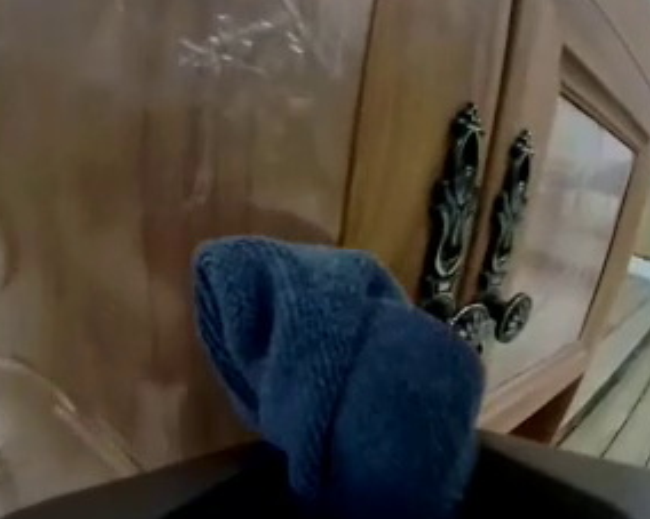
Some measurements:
sensor-to-handles seen at (449, 213) distance (metres): 0.105
sensor-to-spot at (644, 236) distance (metres): 1.557
sensor-to-dark blue terry cloth seen at (339, 366) distance (metres): 0.065
sensor-to-spot at (367, 291) distance (metres): 0.075
sensor-to-spot at (300, 305) distance (metres): 0.067
